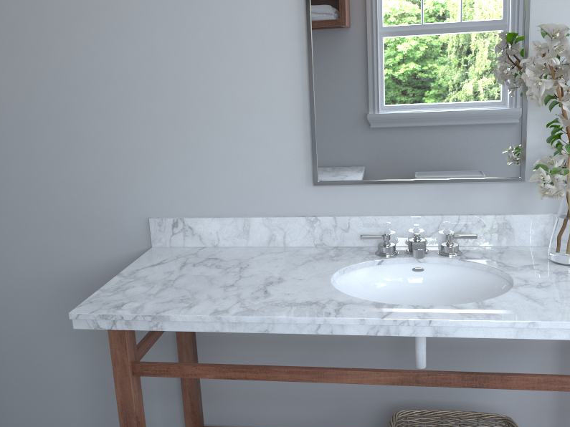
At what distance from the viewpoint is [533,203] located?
2100mm

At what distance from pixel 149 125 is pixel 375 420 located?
4.50 feet

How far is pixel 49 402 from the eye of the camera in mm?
2631

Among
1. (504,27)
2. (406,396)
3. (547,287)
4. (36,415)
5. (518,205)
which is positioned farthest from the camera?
(36,415)

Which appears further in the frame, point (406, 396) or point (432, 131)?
point (406, 396)

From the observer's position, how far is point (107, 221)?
2384 mm

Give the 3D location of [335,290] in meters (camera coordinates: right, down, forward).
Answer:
(0.14, 0.22, 1.82)

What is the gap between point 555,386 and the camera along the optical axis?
162 centimetres

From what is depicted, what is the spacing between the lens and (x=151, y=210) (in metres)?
2.34

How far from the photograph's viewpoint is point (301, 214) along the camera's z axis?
2.25 metres

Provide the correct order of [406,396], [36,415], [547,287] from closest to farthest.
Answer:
[547,287] < [406,396] < [36,415]

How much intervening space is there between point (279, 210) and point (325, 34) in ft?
2.05

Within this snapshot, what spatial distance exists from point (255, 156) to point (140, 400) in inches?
34.9

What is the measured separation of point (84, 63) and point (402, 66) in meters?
1.11

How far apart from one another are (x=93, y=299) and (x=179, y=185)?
0.59 metres

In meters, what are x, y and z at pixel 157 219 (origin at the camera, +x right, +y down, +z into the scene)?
(-0.47, 0.02, 2.33)

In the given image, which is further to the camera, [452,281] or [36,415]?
[36,415]

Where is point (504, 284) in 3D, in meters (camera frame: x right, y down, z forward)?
(0.65, 0.21, 1.88)

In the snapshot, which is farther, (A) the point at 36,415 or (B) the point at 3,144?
(A) the point at 36,415

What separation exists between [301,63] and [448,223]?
28.8 inches

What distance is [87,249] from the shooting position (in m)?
2.43

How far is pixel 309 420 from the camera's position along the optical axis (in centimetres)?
244

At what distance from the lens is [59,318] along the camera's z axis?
8.28 feet
